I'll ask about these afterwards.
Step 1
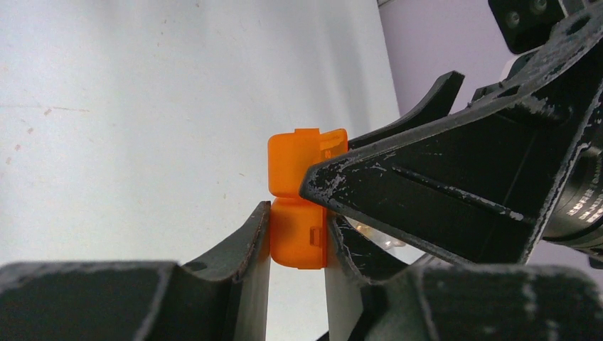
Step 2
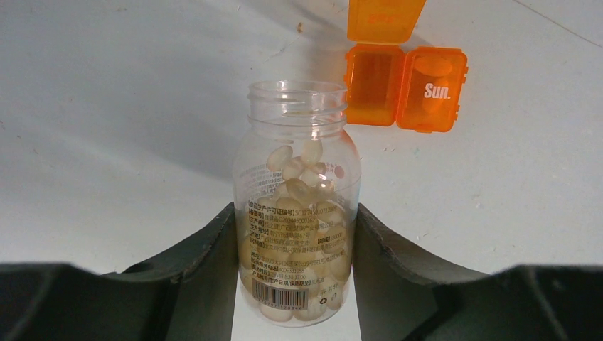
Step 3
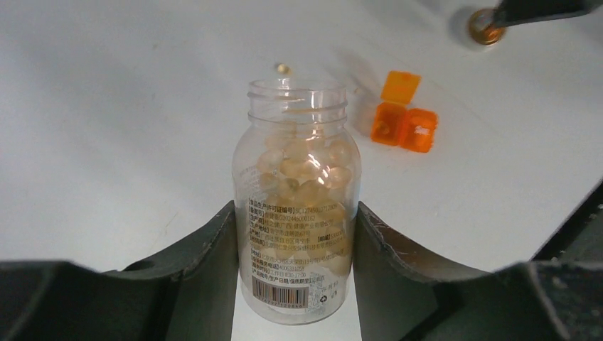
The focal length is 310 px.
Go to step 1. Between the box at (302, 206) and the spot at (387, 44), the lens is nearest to the box at (302, 206).
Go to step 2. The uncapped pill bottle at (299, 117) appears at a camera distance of 4 in.
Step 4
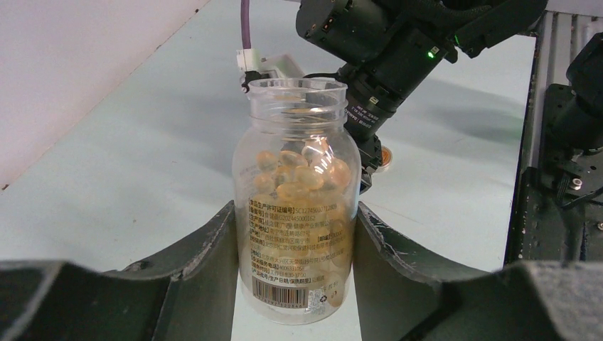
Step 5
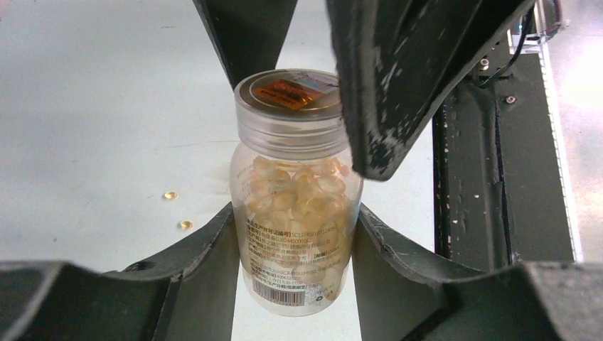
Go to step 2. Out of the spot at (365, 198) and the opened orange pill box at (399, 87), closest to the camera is the opened orange pill box at (399, 87).
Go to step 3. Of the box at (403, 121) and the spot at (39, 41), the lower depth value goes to the box at (403, 121).
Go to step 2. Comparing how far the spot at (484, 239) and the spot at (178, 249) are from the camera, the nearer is the spot at (178, 249).
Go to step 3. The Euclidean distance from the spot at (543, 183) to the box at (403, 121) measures 6 in.
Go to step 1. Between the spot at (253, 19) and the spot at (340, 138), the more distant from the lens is the spot at (253, 19).
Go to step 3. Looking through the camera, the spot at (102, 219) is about 14 in away.
